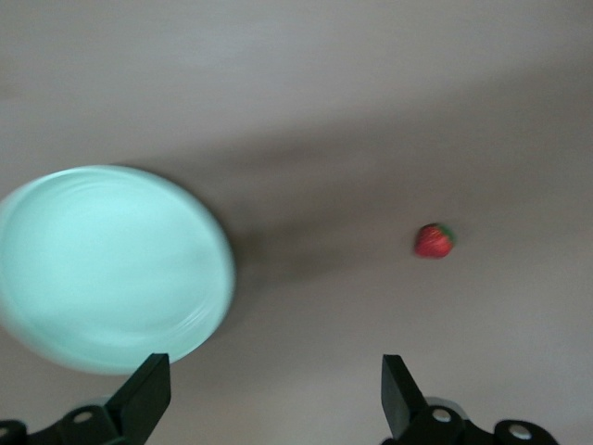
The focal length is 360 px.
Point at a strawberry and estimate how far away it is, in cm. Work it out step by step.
Location: (435, 240)
Edges: (416, 239), (454, 242)
Size in the image = sqrt((454 - 416)^2 + (242 - 239)^2) = 38 px
True size: about 3.6 cm
Distance = focal length * true size / size in the image = 360 * 3.6 / 38 = 34.1 cm
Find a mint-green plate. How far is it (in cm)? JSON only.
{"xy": [118, 268], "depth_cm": 33.3}
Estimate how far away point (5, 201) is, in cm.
30.6
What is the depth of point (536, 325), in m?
0.418
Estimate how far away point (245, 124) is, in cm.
30.7
